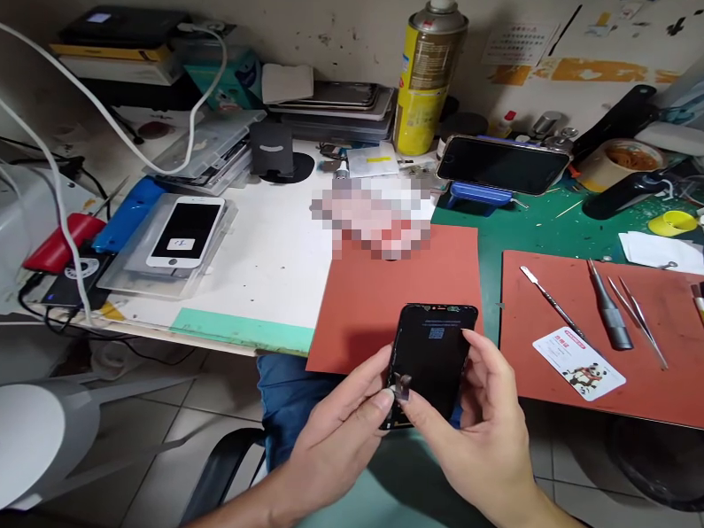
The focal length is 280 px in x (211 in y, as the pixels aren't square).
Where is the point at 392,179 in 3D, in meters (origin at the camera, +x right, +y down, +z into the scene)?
(0.062, -0.170, 0.422)

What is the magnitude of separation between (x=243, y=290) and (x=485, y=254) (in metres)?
0.319

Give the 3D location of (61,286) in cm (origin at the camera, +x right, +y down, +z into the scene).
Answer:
(-33.3, 3.4, 34.0)

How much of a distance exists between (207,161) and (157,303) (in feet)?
0.791

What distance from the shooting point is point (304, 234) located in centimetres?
39.5

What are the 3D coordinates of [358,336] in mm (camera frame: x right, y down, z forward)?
(8, 107, 319)

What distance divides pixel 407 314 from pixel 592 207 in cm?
38.2

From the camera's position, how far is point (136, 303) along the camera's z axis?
0.365 metres

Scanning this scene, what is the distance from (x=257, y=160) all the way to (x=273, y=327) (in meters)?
0.300

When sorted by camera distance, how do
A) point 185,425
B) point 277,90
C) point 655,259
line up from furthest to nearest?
point 185,425, point 277,90, point 655,259

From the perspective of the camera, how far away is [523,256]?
36.0cm

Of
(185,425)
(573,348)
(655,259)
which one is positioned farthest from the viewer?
(185,425)

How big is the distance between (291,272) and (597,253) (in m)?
0.408

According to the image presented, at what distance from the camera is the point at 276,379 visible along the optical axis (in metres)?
0.525

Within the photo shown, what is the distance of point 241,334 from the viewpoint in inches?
13.31

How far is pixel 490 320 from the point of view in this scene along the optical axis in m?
0.334

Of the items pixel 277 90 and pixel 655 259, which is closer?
pixel 655 259

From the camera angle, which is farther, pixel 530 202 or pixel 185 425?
pixel 185 425

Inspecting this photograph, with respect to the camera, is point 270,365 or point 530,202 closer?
point 530,202

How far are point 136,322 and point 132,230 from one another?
15.7 centimetres

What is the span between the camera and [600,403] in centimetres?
28.4

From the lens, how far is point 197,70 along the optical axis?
40.9cm

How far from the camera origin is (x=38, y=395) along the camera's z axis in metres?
0.640
